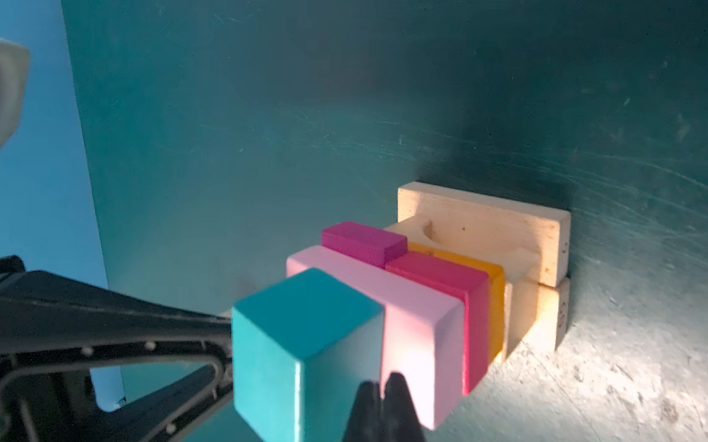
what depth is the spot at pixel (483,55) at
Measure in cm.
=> Around 16.9 cm
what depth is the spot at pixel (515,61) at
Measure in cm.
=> Around 16.1 cm
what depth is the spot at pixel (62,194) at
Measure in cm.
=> Around 58.8 cm
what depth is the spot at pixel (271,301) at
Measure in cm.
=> Around 11.9 cm
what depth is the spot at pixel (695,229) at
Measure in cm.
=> Around 13.6 cm
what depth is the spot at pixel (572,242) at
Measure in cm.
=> Around 16.5 cm
